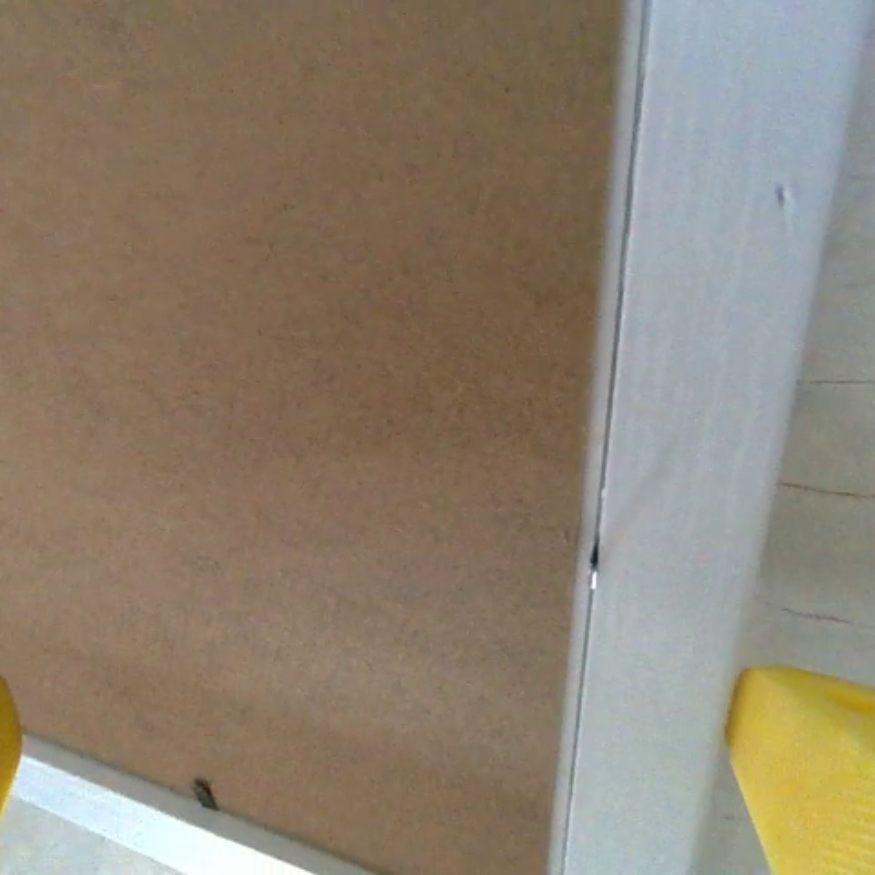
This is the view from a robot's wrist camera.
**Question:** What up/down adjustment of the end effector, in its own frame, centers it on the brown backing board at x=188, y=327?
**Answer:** up 3.5 cm

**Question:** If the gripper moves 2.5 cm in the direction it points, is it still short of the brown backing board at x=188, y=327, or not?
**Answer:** yes

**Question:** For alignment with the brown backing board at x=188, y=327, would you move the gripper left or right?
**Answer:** left

